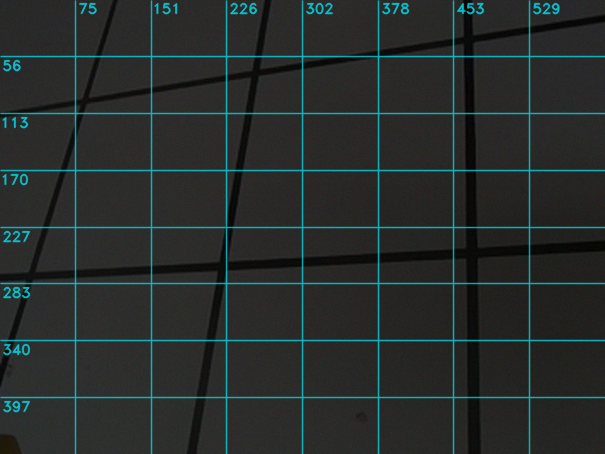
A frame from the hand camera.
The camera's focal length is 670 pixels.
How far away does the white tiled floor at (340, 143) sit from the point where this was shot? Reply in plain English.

Approximately 11.1 in.

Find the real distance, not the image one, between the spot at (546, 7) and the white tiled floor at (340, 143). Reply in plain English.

Roughly 4.1 in.

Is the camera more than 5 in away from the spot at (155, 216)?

Yes

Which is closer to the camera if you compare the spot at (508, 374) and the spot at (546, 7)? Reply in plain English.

The spot at (508, 374).

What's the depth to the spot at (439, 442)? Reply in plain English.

About 8.5 in.

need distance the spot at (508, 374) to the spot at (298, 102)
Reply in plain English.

5.9 in

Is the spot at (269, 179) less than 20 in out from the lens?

Yes

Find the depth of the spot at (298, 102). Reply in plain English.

Roughly 11.9 in from the viewpoint.

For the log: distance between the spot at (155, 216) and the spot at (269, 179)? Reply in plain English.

Close to 2.2 in.

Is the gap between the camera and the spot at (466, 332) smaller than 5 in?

No

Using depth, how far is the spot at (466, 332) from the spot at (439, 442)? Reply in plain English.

It's about 1.5 in.

